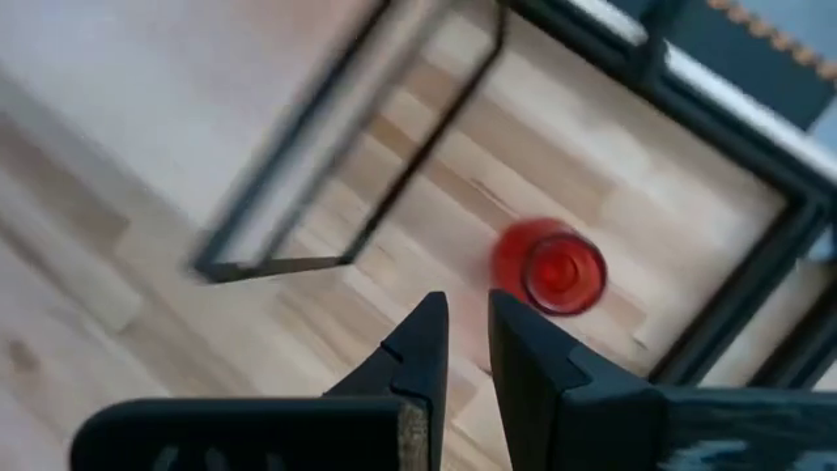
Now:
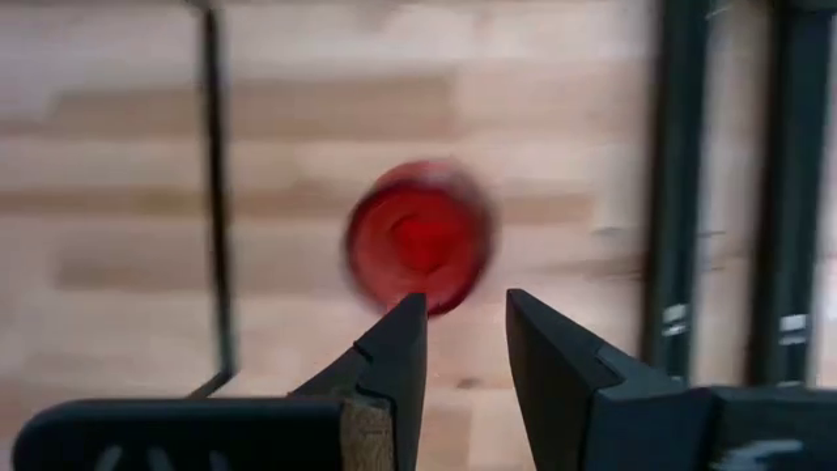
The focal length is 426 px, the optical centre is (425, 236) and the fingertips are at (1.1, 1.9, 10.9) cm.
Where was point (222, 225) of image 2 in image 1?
[413, 172]
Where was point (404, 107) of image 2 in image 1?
[573, 183]
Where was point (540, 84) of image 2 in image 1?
[662, 228]
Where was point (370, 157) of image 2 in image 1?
[532, 197]
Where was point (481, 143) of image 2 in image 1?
[602, 237]
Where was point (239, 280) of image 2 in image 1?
[400, 211]
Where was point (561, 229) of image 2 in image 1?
[616, 324]
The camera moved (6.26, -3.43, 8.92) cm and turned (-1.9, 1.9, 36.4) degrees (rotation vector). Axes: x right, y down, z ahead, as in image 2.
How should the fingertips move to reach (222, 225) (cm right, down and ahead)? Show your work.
Same point in image 1: (413, 172)
Lens distortion: small
Without the rotation = (413, 172) rotated by (1.9, -1.9, -36.4) degrees = (359, 182)
Parallax in x = 359 - 222 = 137 px
Pixels from centre = 359 - 425 = -66 px
Depth = (focal length * move right - pixels from centre * move ahead) / parallax = (426 * 6.26 - (-66) * 8.92) / 137 = (2666.76 - (-588.72)) / 137 = 3255.48 / 137 = 23.8 cm
Right of the camera = (x - centre x) * depth / focal length = (222 - 425) * 23.8 / 426 = -11.3 cm
Down from the camera = (y - centre y) * depth / focal length = (225 - 236) * 23.8 / 426 = -0.6 cm
Offset = (right, down, depth) - fingertips = (-11.3, -0.6, 23.8) - (1.1, 1.9, 10.9) = (-12.4, -2.5, 12.9) cm
If I closed now, would that point be between the fingertips? no
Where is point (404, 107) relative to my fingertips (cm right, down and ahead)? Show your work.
Same point in image 1: (573, 183)
Lens distortion: small
Without the rotation = (573, 183) rotated by (1.9, -1.9, -36.4) degrees = (495, 97)
Parallax in x = 495 - 404 = 91 px
Pixels from centre = 495 - 425 = 70 px
Depth = (focal length * move right - pixels from centre * move ahead) / parallax = (426 * 6.26 - 70 * 8.92) / 91 = (2666.76 - 624.4) / 91 = 2042.36 / 91 = 22.4 cm
Right of the camera = (x - centre x) * depth / focal length = (404 - 425) * 22.4 / 426 = -1.1 cm
Down from the camera = (y - centre y) * depth / focal length = (107 - 236) * 22.4 / 426 = -6.8 cm
Offset = (right, down, depth) - fingertips = (-1.1, -6.8, 22.4) - (1.1, 1.9, 10.9) = (-2.2, -8.7, 11.5) cm
If I closed now, would that point be between the fingertips? no
